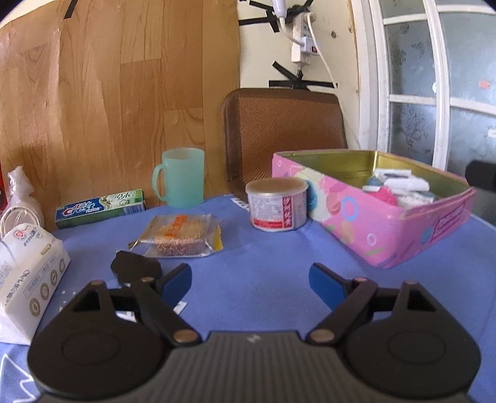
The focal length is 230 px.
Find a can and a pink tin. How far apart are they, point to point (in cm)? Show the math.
Can: at (276, 200), depth ≈ 28.1 cm
Pink tin: at (386, 234), depth ≈ 19.8 cm
Gap across the image ≈ 10.8 cm
Depth gap = 28.1 - 19.8 = 8.3 cm
Total distance = √(gap across the image² + depth gap²) = √(10.8² + 8.3²) = 13.6 cm
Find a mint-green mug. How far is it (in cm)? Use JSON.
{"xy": [181, 165], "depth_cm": 37.5}
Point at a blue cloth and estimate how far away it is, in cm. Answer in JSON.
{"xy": [254, 284], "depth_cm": 20.5}
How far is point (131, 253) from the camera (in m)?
0.23
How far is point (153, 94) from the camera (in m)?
0.39
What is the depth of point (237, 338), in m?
0.06
